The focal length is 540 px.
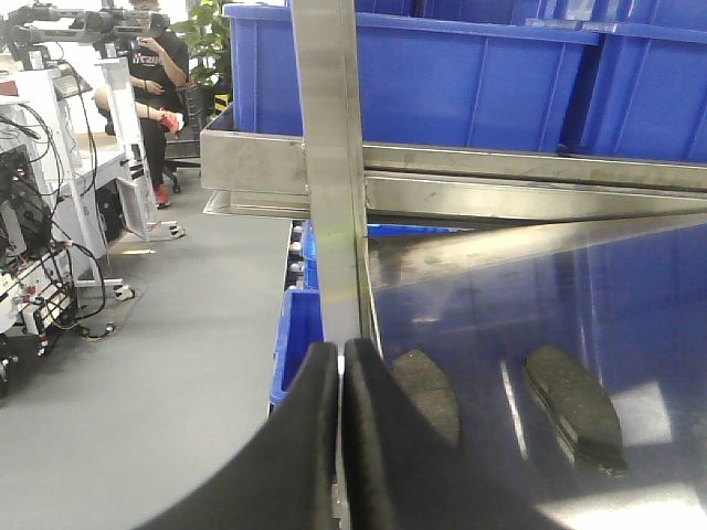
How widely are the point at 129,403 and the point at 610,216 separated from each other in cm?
139.7

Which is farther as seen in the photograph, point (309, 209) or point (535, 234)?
point (309, 209)

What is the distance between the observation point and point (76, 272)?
6.794 ft

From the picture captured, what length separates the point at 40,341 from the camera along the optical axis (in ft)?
5.824

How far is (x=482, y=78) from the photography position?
685 millimetres

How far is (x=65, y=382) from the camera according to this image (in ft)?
5.521

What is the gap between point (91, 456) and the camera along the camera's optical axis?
1.379 metres

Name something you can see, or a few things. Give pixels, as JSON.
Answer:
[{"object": "person", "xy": [156, 66]}]

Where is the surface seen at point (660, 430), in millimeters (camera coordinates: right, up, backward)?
(191, -112, -328)

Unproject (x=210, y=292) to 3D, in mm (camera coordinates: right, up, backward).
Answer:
(-516, -199, -2171)

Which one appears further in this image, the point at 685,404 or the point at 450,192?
the point at 450,192

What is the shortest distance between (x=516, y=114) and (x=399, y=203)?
20.5cm

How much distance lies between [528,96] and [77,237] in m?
1.888

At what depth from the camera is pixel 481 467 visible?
315 millimetres

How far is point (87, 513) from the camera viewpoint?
121.3cm

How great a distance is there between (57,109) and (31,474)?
1140 mm

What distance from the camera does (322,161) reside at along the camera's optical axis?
0.612 m

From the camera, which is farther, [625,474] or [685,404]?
[685,404]
